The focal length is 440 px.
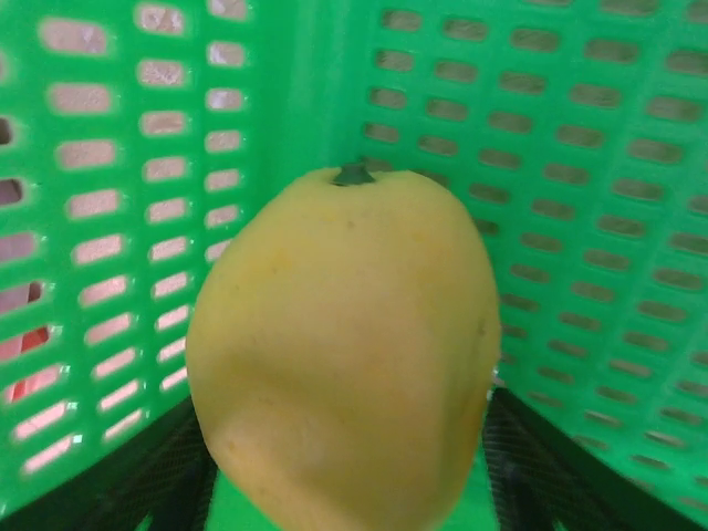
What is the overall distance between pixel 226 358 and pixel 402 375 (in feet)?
0.097

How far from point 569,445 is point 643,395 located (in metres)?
0.029

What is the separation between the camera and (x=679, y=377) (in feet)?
0.276

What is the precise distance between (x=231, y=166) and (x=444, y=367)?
0.207 ft

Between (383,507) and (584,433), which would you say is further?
(584,433)

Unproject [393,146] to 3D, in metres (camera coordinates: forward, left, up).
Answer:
(0.087, -0.008, 0.023)

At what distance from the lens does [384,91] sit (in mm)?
84

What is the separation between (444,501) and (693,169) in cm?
6.9

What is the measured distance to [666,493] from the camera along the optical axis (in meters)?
0.095

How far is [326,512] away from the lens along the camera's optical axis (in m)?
0.072

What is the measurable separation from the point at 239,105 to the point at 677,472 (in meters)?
0.122

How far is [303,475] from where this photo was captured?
0.072 meters

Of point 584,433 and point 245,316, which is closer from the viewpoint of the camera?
point 245,316

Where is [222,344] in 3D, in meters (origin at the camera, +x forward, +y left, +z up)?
(0.073, 0.022, -0.014)

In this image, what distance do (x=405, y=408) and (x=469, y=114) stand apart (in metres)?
0.053

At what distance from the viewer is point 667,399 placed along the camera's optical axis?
87mm

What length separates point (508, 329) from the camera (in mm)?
94

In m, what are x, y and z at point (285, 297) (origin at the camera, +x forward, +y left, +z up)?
(0.068, 0.010, -0.005)

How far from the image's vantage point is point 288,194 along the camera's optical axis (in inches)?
3.21

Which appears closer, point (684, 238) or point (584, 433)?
point (684, 238)

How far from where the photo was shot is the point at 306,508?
0.239 ft
